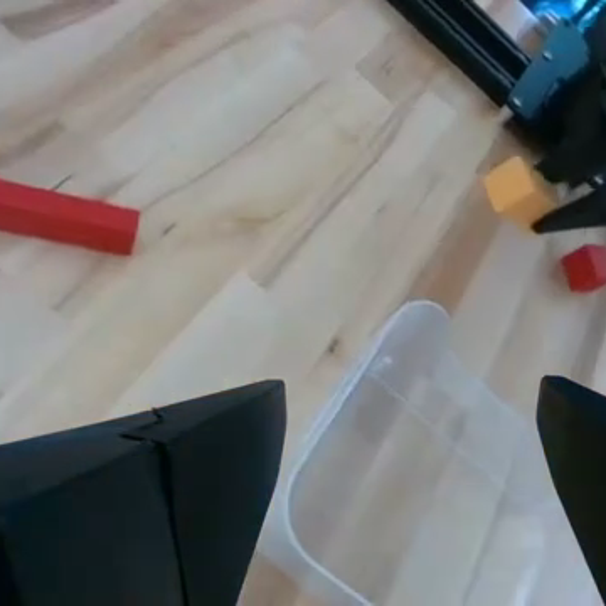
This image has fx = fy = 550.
Input: Measuring each object's horizontal distance from the right edge of the image, which is farther, the red wedge block at (21, 209) or the orange-yellow block at (520, 194)?
Output: The red wedge block
Input: If I flick the red cube at (588, 263) sideways toward whichever left-or-right border of the image is closest, does it go right or left?
Output: Right
Input: If this photo were turned upside down, would the red wedge block at (21, 209) show up to the left or right of the orange-yellow block at (520, 194)?
Output: Right
Input: The red cube at (588, 263) would fall on which page of a book spread, right or left, if the image is printed mirrored?
Output: Left
Input: If a point cloud filter discards everything beyond a cutoff distance, which of the red wedge block at (21, 209) or the red cube at (588, 263) could survive while the other is cut?
Output: The red wedge block
